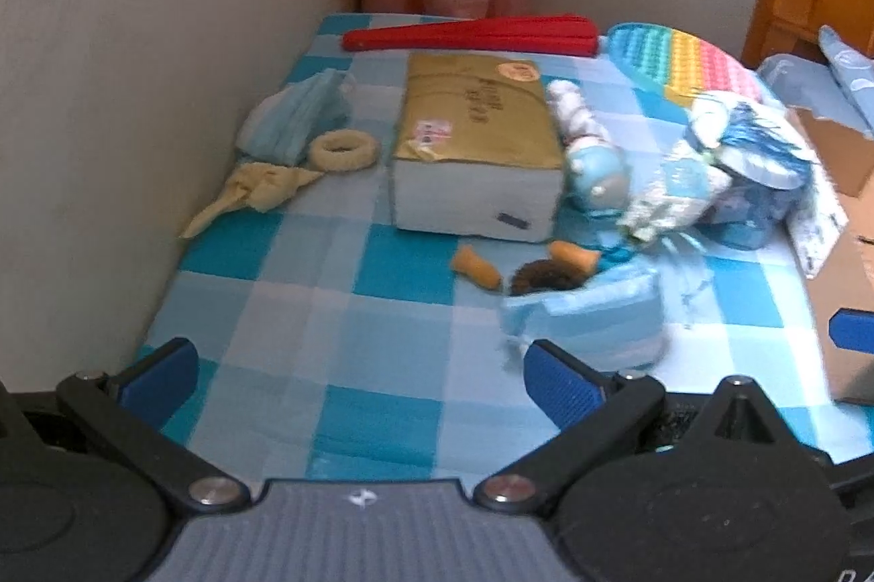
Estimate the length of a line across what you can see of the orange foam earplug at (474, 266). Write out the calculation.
True span ~ 3.1 cm
Edge pixels: (454, 254), (502, 283)
Apparent span = sqrt((502 - 454)**2 + (283 - 254)**2) = 56 px
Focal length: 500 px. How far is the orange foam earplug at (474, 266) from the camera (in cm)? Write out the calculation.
Distance = focal length * true span / apparent span = 500 * 3.1 / 56 = 27.7 cm
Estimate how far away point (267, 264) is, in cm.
29.4
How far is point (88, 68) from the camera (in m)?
0.192
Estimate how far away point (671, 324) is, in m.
0.245
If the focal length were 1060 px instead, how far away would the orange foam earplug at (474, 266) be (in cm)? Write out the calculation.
Distance = focal length * true span / apparent span = 1060 * 3.1 / 56 = 58.7 cm
